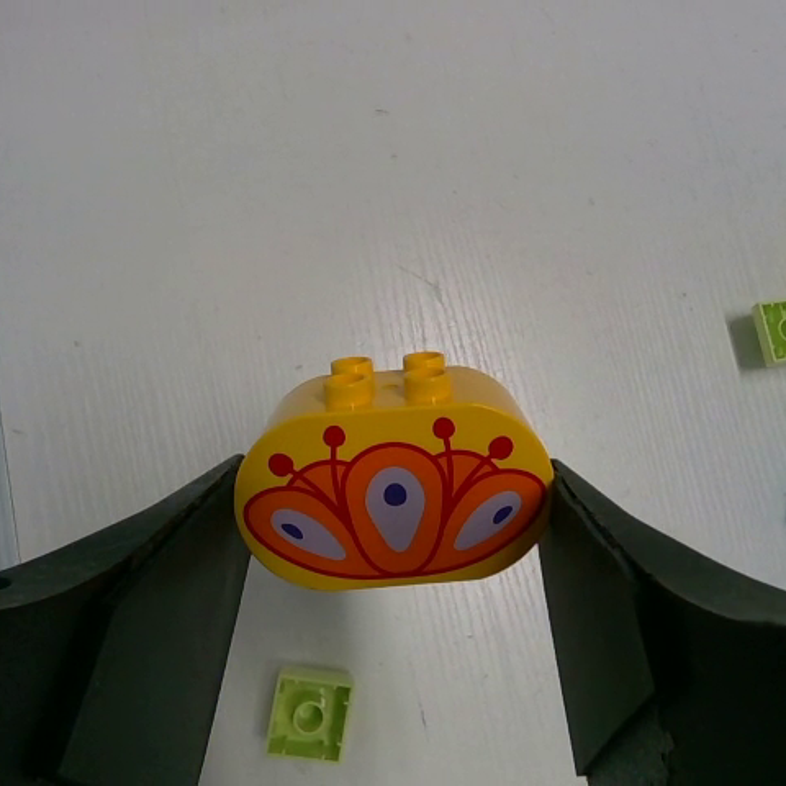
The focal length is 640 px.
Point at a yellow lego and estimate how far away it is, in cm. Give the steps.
Location: (408, 475)
Endpoints: (236, 481), (548, 457)
Size in pixels = sqrt((548 - 236)^2 + (481 - 457)^2) = 313 px
Physical size ≈ 6.0 cm
Distance from the camera = focal length * physical size / size in pixels = 640 * 6.0 / 313 = 12.3 cm
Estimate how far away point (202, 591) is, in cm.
11.0
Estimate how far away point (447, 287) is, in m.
0.326
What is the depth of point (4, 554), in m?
0.276
